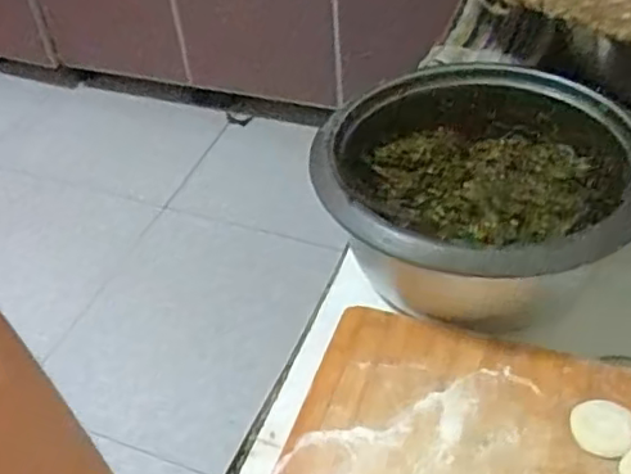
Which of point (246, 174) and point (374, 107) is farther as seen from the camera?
point (246, 174)

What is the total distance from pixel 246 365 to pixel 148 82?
1.01m

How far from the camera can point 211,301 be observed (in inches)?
65.40

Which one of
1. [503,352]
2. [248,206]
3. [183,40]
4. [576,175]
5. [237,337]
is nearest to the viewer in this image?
[503,352]

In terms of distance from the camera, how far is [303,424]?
1.693ft

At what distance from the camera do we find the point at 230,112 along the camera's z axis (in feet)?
6.74

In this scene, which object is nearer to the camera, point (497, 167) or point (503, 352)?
point (503, 352)

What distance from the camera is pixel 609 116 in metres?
0.60

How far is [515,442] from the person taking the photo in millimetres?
496

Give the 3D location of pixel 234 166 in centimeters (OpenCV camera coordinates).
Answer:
(-20.8, -18.1, 190.0)

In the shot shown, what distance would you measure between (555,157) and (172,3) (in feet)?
4.94

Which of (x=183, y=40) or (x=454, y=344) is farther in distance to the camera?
(x=183, y=40)

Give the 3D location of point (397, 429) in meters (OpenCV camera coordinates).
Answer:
(0.056, 0.132, 0.507)

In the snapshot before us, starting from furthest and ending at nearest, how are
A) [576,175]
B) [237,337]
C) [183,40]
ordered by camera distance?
[183,40] → [237,337] → [576,175]

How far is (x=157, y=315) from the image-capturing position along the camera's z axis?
1678 mm

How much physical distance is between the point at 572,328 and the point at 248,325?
0.94 meters

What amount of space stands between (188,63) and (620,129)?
5.109 ft

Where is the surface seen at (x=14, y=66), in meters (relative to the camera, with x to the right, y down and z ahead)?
(-0.926, -0.526, 2.264)

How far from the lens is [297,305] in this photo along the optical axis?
1599 millimetres

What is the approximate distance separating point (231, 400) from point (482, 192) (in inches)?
34.67

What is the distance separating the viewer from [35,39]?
2.15 metres

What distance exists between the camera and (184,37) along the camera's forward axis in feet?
6.57

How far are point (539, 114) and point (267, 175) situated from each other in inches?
48.08
